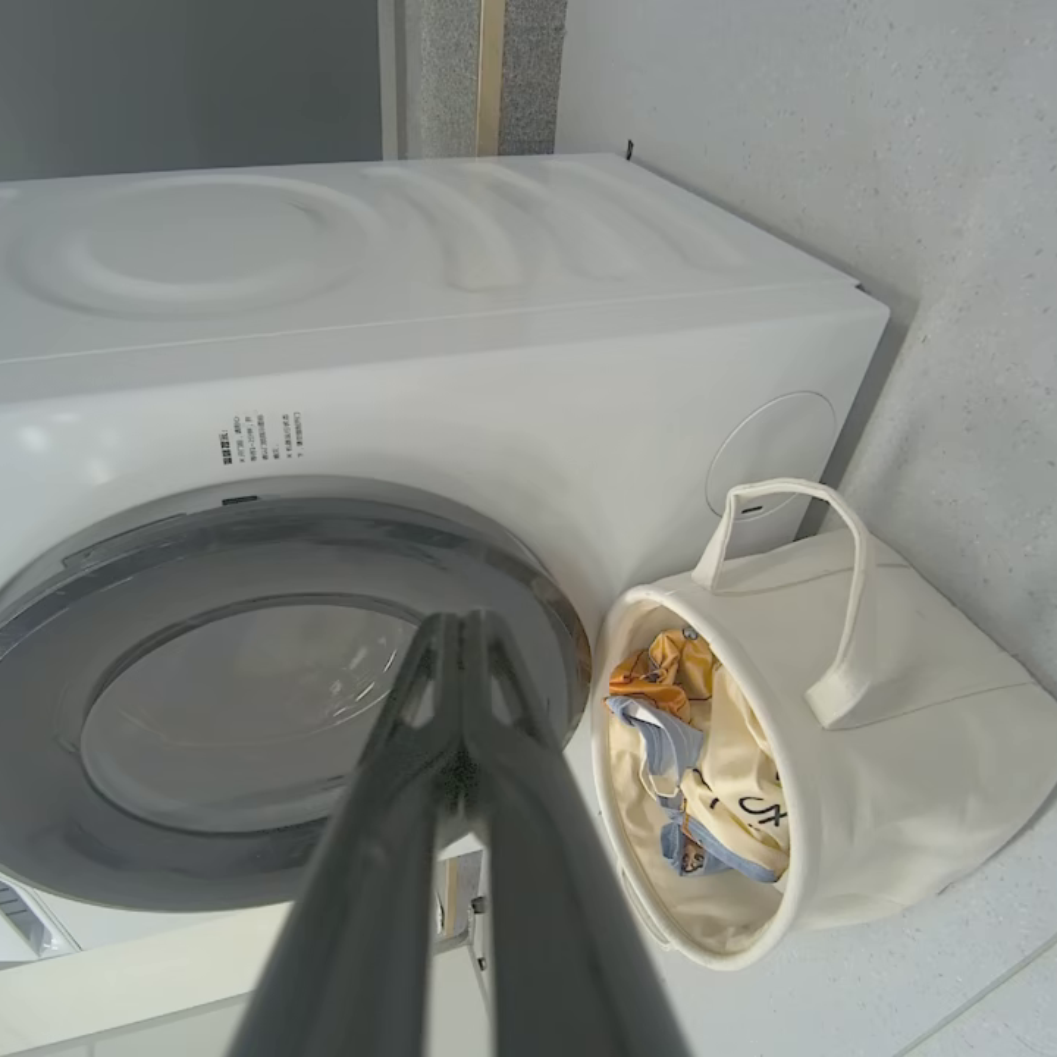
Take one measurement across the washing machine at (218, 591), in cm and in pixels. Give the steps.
Actual size ≈ 65.3 cm
Edges: (188, 173), (242, 908)
Size in pixels = √((242 − 188)² + (908 − 173)²) = 737 px
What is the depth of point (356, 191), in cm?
65.3
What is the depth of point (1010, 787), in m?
0.421
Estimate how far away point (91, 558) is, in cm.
40.5
